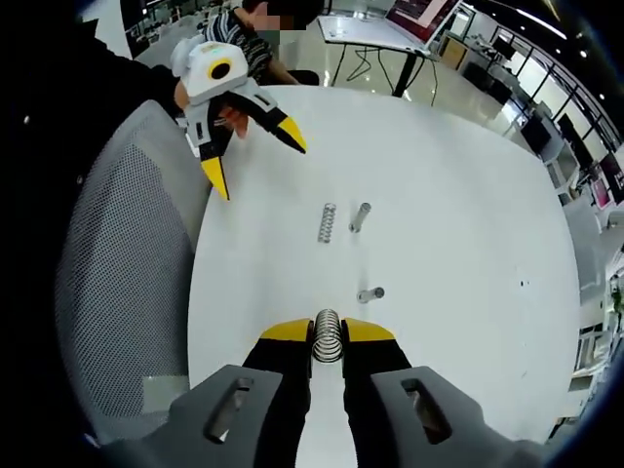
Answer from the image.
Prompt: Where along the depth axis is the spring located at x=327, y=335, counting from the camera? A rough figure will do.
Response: 0.10 meters

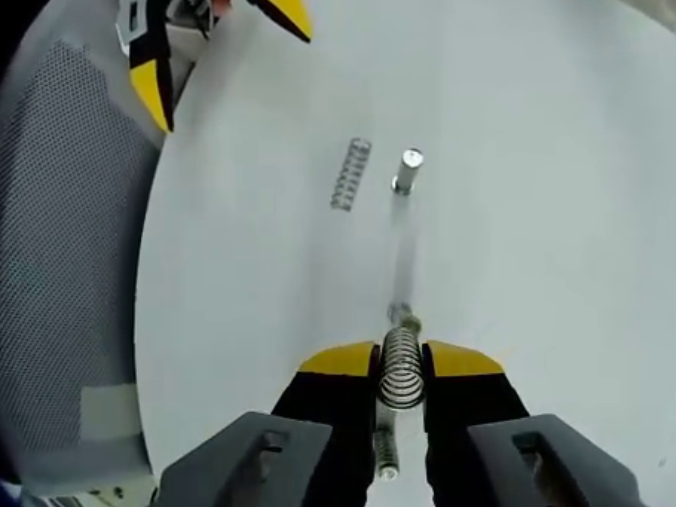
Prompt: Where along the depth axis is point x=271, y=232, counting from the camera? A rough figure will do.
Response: 0.23 meters

